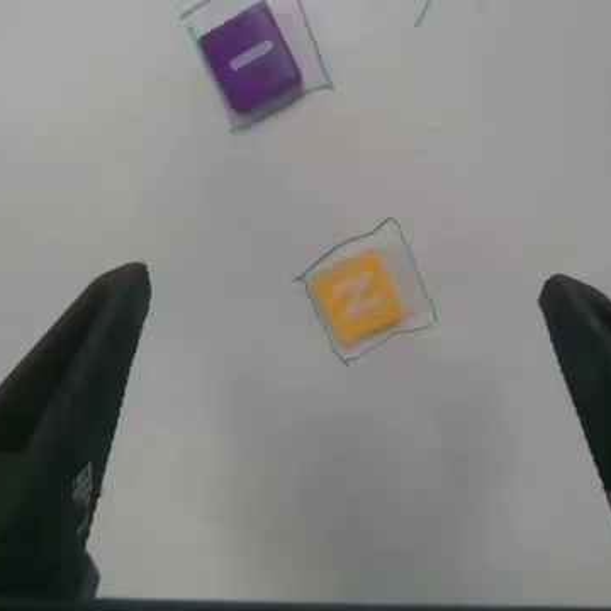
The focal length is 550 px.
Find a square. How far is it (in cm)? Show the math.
Position in the image: (352, 287)
Opposite edges: (341, 262), (373, 332)
Span in pixels = √((373 - 341)² + (332 - 262)²) = 77 px
Actual span ≈ 3.2 cm
Distance from the camera = focal length × actual span / span in pixels = 550 × 3.2 / 77 = 22.9 cm
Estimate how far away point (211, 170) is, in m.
0.233
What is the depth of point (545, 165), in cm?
22.7
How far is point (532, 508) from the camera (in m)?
0.267
